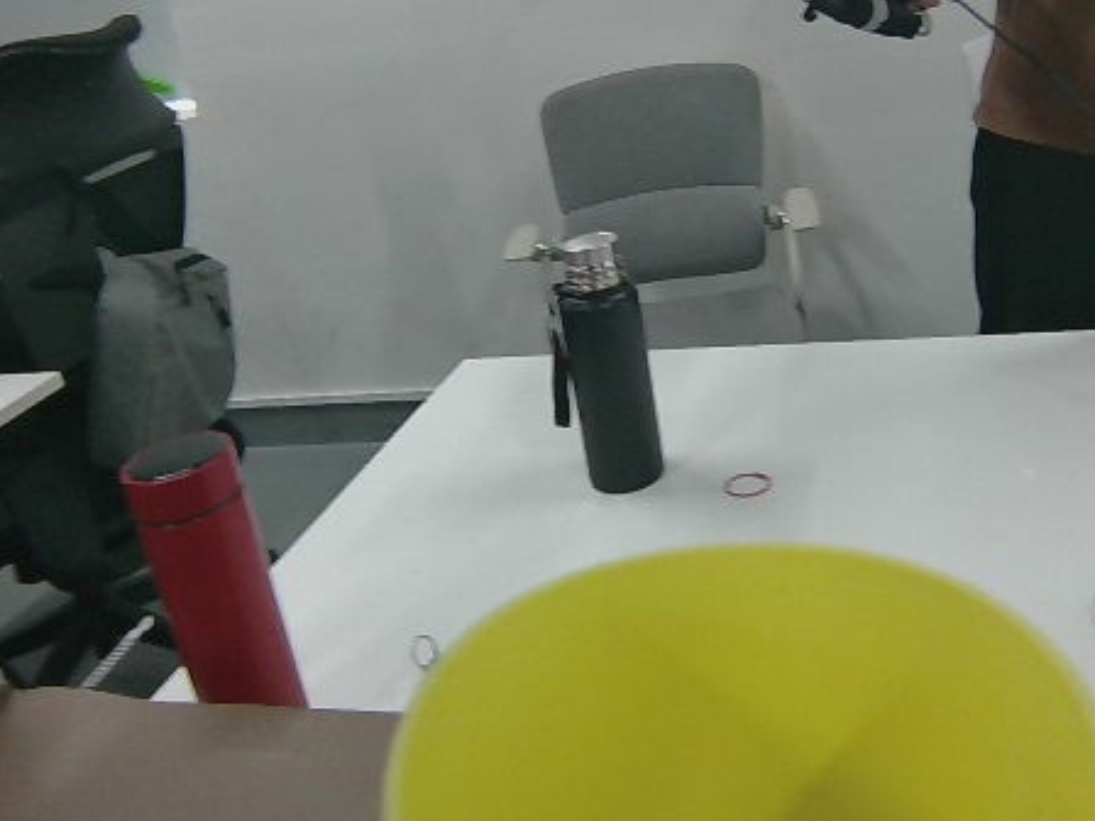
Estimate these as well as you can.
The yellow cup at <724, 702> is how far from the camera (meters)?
0.193m.

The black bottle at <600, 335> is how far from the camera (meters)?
0.950m.

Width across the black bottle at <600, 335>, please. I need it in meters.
0.082m.

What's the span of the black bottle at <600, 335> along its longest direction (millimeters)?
228mm.

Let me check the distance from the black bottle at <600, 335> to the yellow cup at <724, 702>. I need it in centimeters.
76.0cm.

